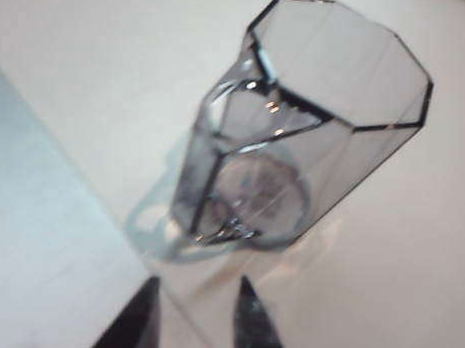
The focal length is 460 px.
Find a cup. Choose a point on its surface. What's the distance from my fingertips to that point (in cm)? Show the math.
Where the fingertips would meet: pixel (199, 293), depth: about 9.5 cm
Cup: pixel (317, 120), depth: about 15.9 cm
Forward = object depth - fingertip depth = 15.9 - 9.5 = 6.4 cm
Right of the fingertips: about 3.4 cm
Down from the fingertips: about -3.4 cm
Total distance = sqrt(forward^2 + right^2 + down^2) = sqrt(6.4^2 + 3.4^2 + (-3.4)^2) = 8.0 cm
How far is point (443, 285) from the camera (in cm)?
25.1
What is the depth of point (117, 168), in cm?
23.8
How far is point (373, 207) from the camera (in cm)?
27.4
